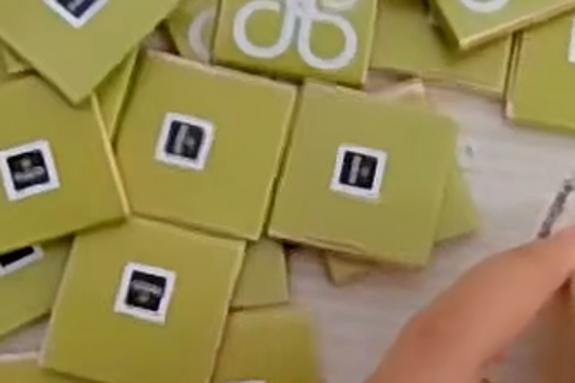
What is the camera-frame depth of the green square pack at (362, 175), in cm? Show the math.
Edges: (284, 155), (446, 192)
Physical span across the view ≈ 3.7 cm
Span in the image = sqrt((446 - 284)^2 + (192 - 155)^2) = 166 px
Focal length ≈ 1170 px
Distance from the camera = focal length * physical span / span in the image = 1170 * 3.7 / 166 = 26.1 cm
